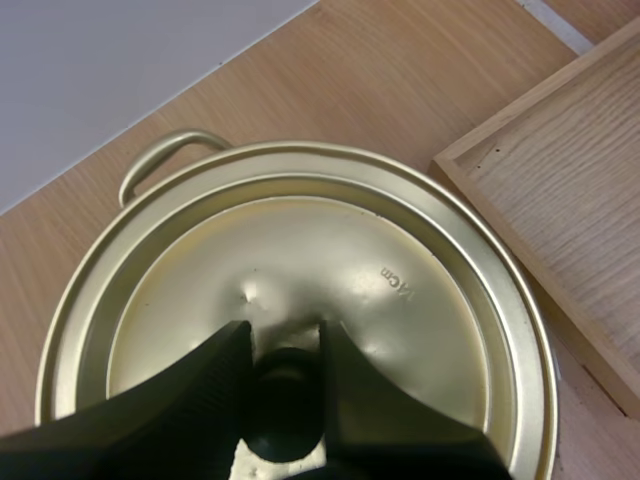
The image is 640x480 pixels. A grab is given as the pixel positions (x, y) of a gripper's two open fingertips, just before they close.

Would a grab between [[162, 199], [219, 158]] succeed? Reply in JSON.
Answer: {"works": false, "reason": "too_narrow"}

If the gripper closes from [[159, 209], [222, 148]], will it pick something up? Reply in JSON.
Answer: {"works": false, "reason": "finger_hits_object"}

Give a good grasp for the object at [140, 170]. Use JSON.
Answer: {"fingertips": [[136, 221], [244, 136]]}

